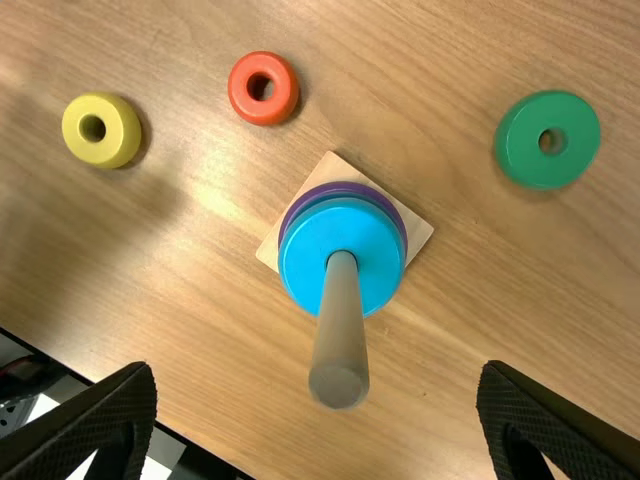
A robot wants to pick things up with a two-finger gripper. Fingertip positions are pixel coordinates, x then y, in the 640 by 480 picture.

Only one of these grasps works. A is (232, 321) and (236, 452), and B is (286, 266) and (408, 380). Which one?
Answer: B

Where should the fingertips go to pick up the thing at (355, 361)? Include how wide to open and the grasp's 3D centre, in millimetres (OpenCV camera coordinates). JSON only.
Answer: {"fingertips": [[283, 313], [402, 321]], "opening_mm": 38, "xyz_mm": [9, 24, 124]}

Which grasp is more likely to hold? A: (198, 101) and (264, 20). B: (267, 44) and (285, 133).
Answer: B

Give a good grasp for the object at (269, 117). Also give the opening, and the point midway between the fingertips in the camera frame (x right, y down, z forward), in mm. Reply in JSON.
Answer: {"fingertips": [[235, 133], [299, 50]], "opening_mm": 65, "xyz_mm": [-30, -95, 247]}

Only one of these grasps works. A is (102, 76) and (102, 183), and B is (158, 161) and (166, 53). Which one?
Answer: A

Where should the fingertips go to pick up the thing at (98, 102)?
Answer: [[110, 78], [110, 183]]

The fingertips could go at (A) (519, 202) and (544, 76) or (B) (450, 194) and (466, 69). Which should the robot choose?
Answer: A

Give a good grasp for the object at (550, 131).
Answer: [[538, 204], [540, 73]]

